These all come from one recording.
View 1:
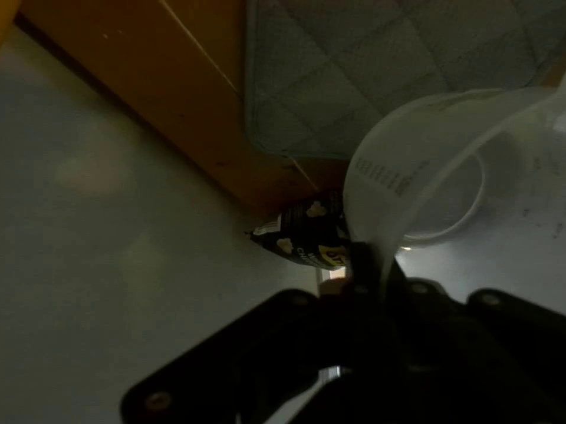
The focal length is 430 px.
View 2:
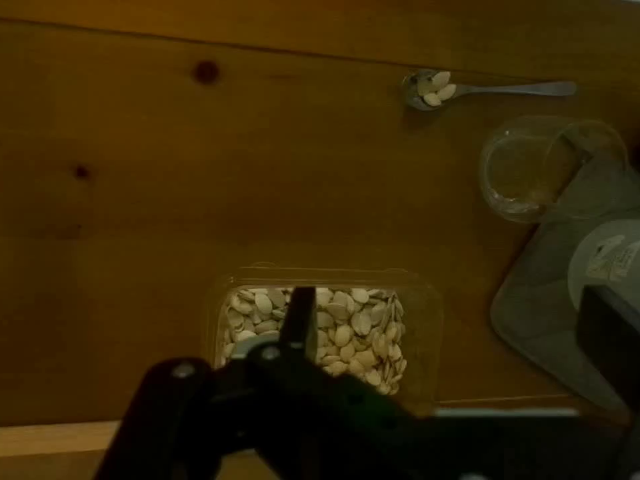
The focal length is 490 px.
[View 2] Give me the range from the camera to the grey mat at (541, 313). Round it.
46 centimetres.

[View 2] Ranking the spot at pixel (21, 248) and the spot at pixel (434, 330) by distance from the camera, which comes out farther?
The spot at pixel (434, 330).

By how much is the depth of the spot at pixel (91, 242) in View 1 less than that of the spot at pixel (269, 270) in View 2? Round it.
9 centimetres.

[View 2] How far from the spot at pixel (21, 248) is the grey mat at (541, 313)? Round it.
45 centimetres.

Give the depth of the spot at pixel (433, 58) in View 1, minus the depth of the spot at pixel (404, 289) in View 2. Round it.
-15 centimetres.

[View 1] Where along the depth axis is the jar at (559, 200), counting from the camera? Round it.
20 centimetres.

